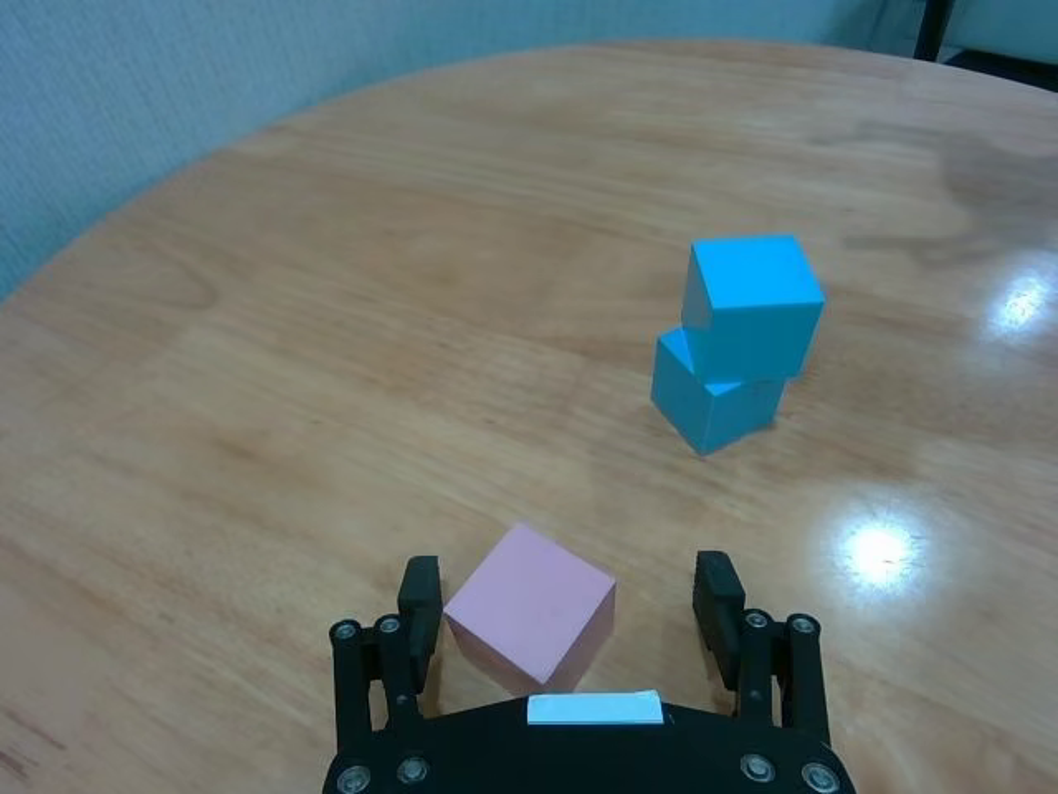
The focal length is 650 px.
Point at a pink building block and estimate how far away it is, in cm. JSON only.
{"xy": [529, 607], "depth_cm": 15.2}
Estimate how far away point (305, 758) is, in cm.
16.3
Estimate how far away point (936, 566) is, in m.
0.18
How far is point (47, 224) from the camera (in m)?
0.34
